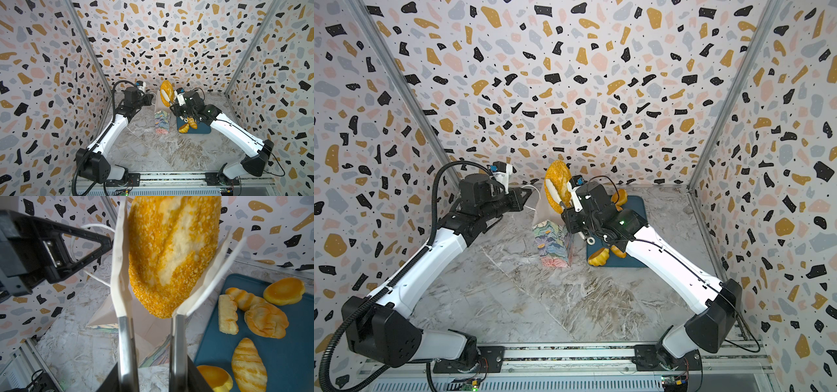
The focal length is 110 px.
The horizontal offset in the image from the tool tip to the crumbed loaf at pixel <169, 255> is 0.014 m to the right.
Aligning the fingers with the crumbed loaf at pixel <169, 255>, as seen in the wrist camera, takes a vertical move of 0.072 m up.
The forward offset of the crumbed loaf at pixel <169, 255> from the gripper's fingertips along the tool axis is 0.034 m.
